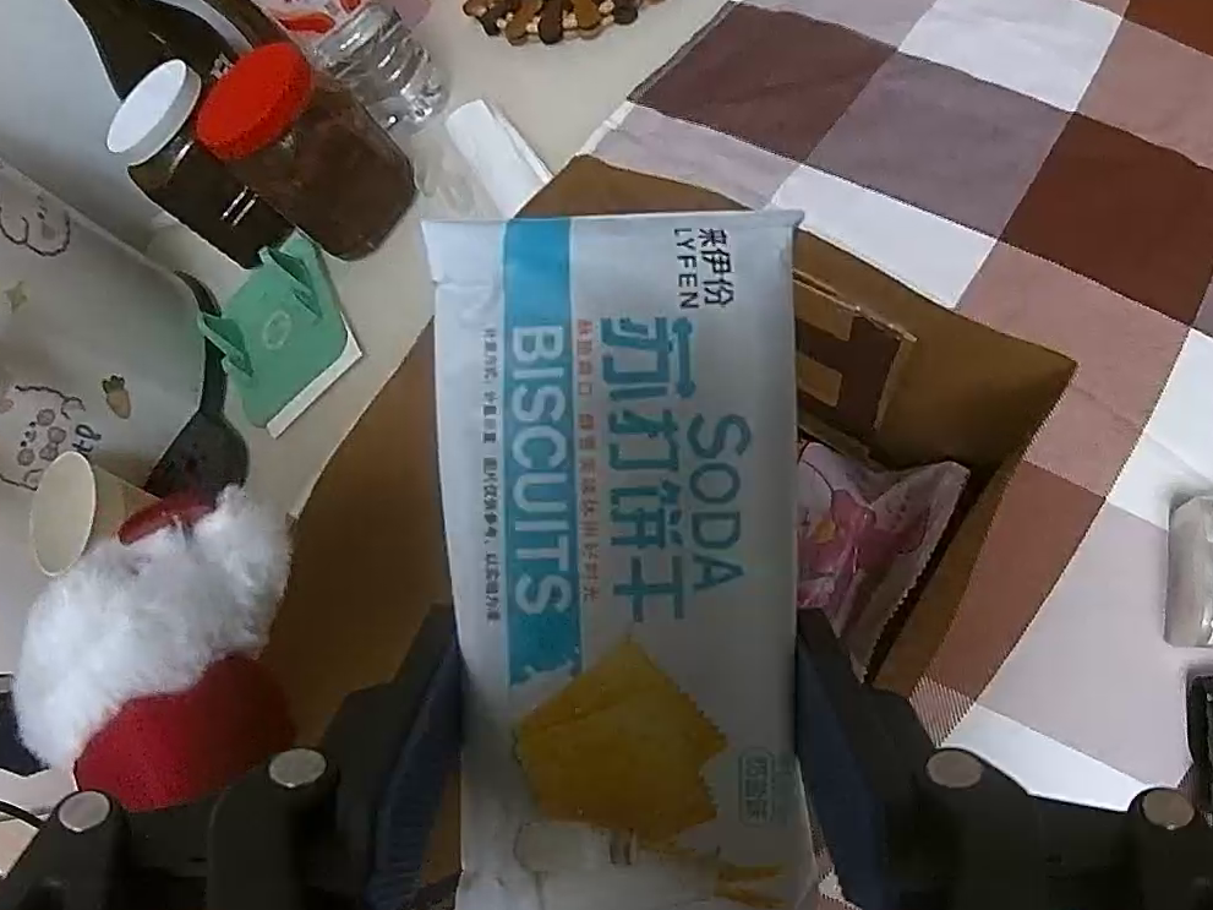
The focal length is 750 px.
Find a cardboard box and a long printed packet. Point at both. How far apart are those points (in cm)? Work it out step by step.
Cardboard box: at (927, 402), depth ~ 19.8 cm
Long printed packet: at (613, 364), depth ~ 10.5 cm
Gap across the image ~ 8.4 cm
Depth gap = 19.8 - 10.5 = 9.3 cm
Straight-line distance = sqrt(gap across the image**2 + depth gap**2) = sqrt(8.4**2 + 9.3**2) = 12.5 cm
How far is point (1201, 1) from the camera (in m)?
0.34
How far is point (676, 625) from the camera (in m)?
0.10
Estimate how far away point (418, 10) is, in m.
0.49
